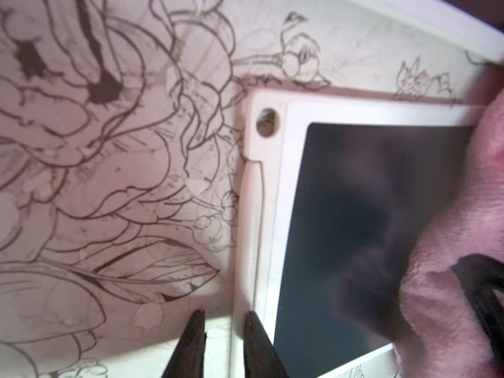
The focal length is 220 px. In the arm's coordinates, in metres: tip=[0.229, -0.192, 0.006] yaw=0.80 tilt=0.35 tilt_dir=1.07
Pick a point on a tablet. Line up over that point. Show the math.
Tablet: pixel (354, 165)
Going straight down, the gripper lands at: (225, 322)
Error right in the picture ≈ 0.052 m
Error up in the picture ≈ 0.060 m
Picture right, in the arm's axes = (cos(yaw), sin(yaw)) = (cos(0.80), sin(0.80)) = (0.697, 0.717)
Picture up, in the arm's axes = (-sin(yaw), cos(yaw)) = (-0.717, 0.697)
Move = error right * picture right + error up * picture up = 0.052 * (0.697, 0.717) + 0.060 * (-0.717, 0.697) = (-0.007, 0.079) m
New position = tip + move = (0.229, -0.192) + (-0.007, 0.079) = (0.222, -0.113) m
Length of the move = sqrt((-0.007)^2 + 0.079^2) = 0.079 m
Lined up already (within 0.02 m)? 0.079 >= 0.02, so no
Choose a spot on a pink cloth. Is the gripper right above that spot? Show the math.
Pink cloth: pixel (489, 218)
Going straight down, the gripper lands at: (225, 322)
Error right in the picture ≈ 0.107 m
Error up in the picture ≈ 0.039 m
Picture right, in the arm's axes = (cos(yaw), sin(yaw)) = (cos(0.80), sin(0.80)) = (0.697, 0.717)
Picture up, in the arm's axes = (-sin(yaw), cos(yaw)) = (-0.717, 0.697)
Move = error right * picture right + error up * picture up = 0.107 * (0.697, 0.717) + 0.039 * (-0.717, 0.697) = (0.047, 0.104) m
New position = tip + move = (0.229, -0.192) + (0.047, 0.104) = (0.276, -0.088) m
Length of the move = sqrt(0.047^2 + 0.104^2) = 0.114 m
Lined up (within 0.02 m)? 0.114 >= 0.02, so no
